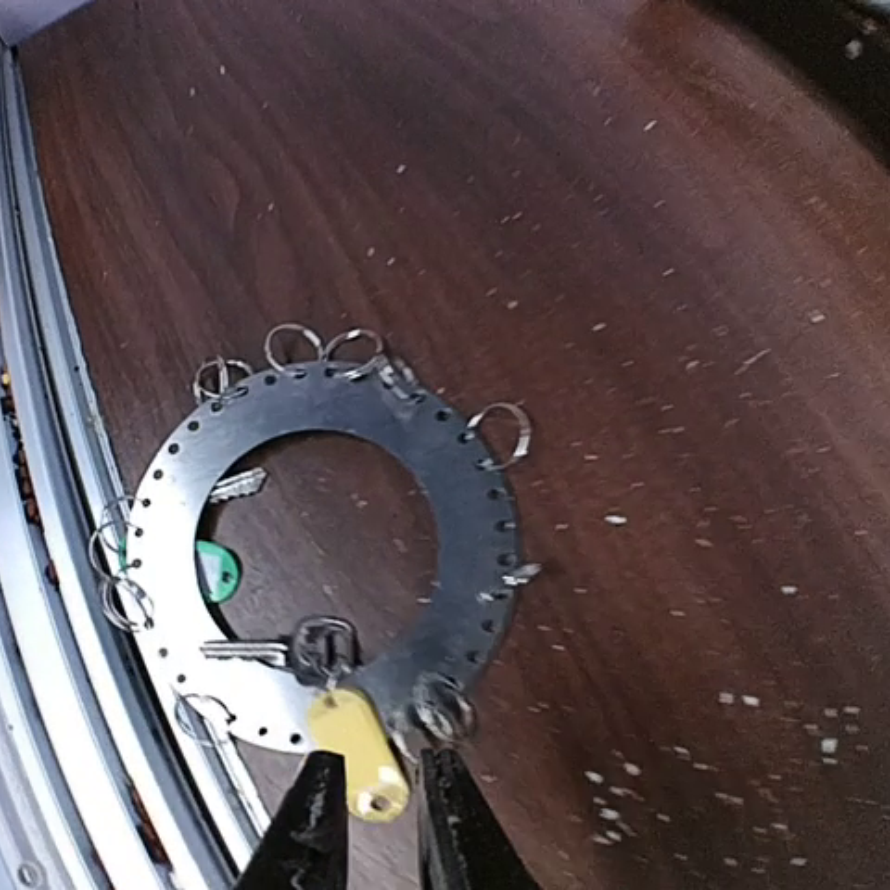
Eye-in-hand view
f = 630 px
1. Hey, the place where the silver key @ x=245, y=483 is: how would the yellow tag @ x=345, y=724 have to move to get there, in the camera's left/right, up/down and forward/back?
Left 3.8 centimeters, then up 7.7 centimeters, then forward 3.6 centimeters.
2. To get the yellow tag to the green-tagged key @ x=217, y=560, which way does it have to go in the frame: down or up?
Up.
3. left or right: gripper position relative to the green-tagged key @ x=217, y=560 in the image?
Right.
